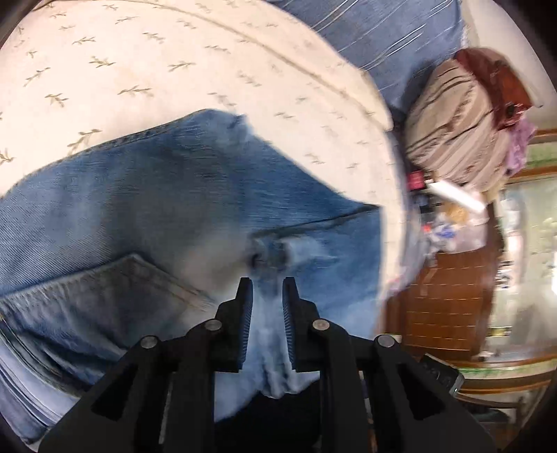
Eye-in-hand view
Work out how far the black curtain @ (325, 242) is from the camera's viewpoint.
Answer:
not in the image
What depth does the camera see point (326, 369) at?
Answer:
5.6 centimetres
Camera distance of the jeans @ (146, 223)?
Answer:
10.6 centimetres
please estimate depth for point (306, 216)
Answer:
18.7 centimetres
